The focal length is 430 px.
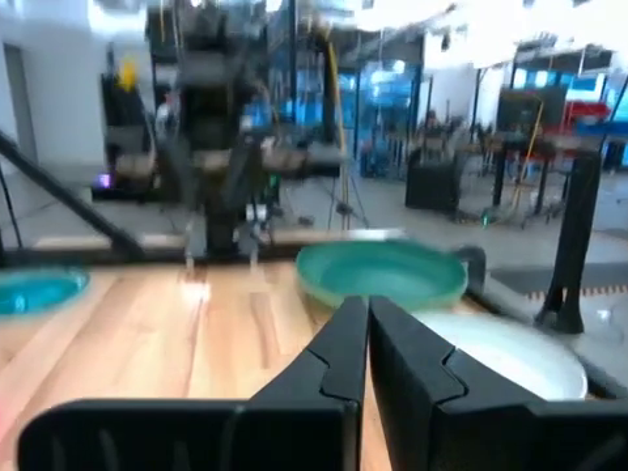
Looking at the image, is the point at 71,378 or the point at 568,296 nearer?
the point at 71,378

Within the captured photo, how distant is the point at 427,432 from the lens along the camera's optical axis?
0.063m

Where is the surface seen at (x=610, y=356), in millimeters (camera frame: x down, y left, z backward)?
(578, -1417, -1944)

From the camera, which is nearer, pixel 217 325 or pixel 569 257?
pixel 217 325

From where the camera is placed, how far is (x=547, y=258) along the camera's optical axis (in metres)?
3.224

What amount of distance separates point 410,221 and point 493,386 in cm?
412.6

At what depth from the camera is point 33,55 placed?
4.443 m

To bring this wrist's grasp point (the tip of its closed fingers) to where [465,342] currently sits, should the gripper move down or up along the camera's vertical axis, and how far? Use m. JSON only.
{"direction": "down", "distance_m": 0.106}

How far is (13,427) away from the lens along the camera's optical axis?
13.84 inches

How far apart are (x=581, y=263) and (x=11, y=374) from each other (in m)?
2.358

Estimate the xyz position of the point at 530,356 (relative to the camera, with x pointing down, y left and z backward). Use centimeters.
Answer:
(13.3, -23.8, -45.3)

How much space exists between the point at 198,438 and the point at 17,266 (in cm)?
78.7

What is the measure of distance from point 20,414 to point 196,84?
329 mm

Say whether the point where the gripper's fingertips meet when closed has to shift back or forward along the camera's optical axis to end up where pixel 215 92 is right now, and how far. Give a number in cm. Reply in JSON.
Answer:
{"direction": "forward", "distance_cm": 30.0}

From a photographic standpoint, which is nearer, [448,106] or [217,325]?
[217,325]

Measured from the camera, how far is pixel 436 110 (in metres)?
4.843

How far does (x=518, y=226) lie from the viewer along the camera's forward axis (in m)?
4.086

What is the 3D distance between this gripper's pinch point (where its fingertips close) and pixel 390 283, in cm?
55.7

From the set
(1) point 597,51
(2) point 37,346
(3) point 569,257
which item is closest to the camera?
(2) point 37,346

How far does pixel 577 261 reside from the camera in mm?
2076

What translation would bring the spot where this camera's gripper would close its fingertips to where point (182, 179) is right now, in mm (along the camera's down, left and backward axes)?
(-70, 135, -283)

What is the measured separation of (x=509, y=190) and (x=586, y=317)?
90.23 inches

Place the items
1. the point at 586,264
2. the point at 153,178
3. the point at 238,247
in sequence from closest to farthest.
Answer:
1. the point at 153,178
2. the point at 238,247
3. the point at 586,264

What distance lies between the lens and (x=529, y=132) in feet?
11.541

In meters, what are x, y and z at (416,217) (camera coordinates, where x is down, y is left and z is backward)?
(-0.179, -1.041, -4.241)

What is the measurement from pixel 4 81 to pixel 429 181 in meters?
4.383

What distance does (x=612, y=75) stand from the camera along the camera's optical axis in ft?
13.525
